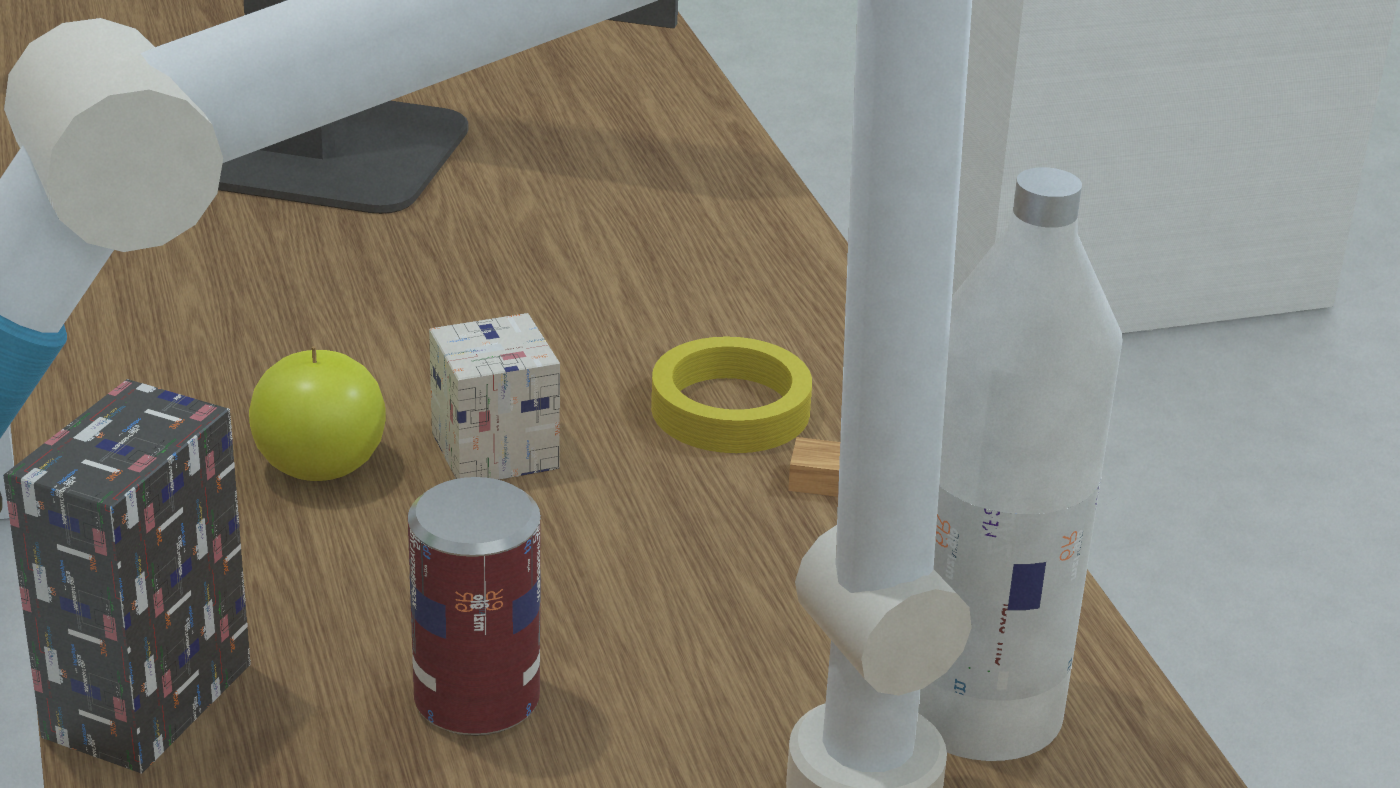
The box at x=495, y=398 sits 53.9 inches from the camera.
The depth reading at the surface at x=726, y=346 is 58.9 inches.
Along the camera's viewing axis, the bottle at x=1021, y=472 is 43.5 inches out.
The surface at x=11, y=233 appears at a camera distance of 31.2 inches.
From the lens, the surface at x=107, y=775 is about 45.8 inches away.
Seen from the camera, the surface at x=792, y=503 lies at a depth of 54.8 inches.
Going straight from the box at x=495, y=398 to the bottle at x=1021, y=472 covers 15.0 inches.
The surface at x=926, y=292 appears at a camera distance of 39.0 inches.
